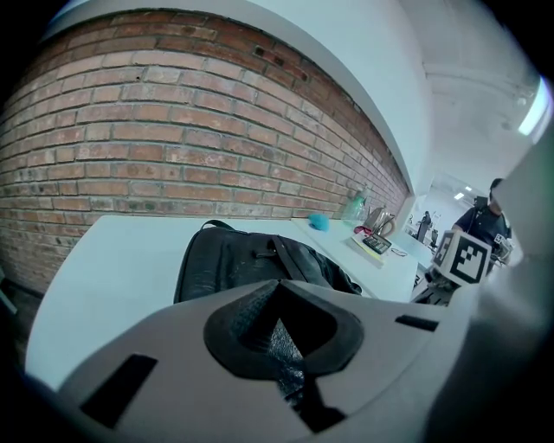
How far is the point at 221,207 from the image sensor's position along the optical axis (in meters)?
0.471

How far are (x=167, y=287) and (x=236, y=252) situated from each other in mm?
189

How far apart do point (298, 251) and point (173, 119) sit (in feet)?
1.613

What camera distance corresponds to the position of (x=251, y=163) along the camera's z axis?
0.450 m

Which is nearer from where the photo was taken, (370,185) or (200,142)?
(200,142)

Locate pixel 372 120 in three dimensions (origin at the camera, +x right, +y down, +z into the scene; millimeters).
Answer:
(552, -567, 542)

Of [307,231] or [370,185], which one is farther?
[370,185]

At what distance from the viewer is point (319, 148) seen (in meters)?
0.551

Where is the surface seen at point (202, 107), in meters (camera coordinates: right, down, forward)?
(-0.223, -0.333, 0.287)

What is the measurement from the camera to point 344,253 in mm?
498

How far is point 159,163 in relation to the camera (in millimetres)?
302

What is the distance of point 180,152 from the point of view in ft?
1.057

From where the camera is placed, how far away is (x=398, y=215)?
84.57 inches

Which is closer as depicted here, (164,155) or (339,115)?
(164,155)

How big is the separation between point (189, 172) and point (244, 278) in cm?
39.5

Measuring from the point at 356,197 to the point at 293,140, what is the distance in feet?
1.957

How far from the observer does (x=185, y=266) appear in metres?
0.127

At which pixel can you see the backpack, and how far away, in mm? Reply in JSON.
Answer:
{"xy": [252, 263], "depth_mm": 172}
